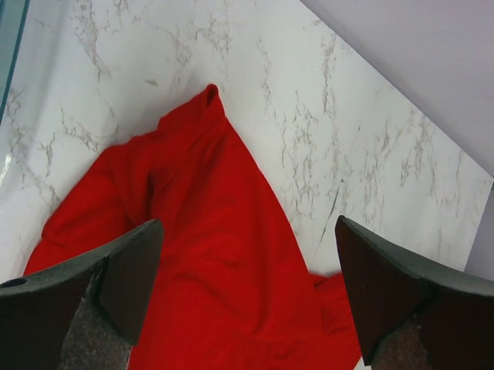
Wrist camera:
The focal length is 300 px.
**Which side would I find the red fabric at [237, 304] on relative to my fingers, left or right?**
Left.

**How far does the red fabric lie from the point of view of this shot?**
35.4 cm.

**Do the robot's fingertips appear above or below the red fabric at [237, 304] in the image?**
Above.

